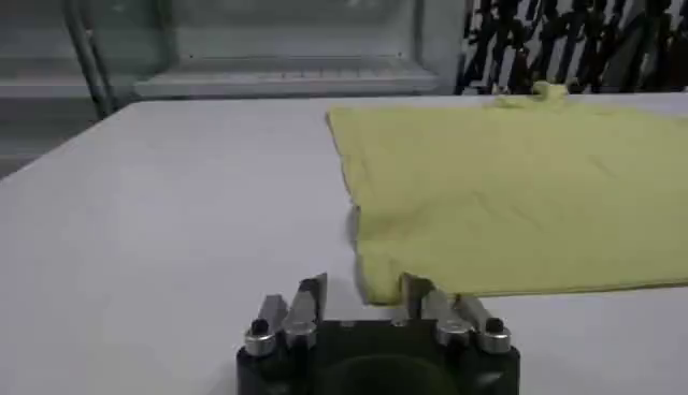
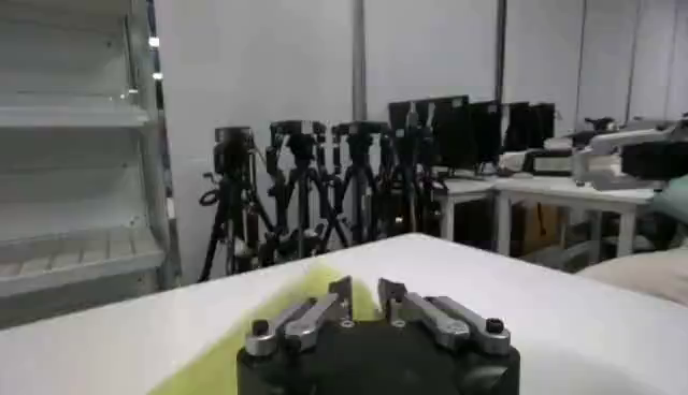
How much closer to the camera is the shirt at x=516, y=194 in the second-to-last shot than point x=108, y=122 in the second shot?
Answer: 50.5 cm.
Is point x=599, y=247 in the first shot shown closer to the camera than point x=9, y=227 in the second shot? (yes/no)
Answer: Yes.
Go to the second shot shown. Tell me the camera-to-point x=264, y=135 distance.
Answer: 164.4 cm.
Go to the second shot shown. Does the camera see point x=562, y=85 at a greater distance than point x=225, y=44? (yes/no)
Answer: Yes.
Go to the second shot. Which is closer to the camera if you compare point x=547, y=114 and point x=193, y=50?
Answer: Point x=193, y=50.
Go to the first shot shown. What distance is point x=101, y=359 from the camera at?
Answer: 18.3 cm.
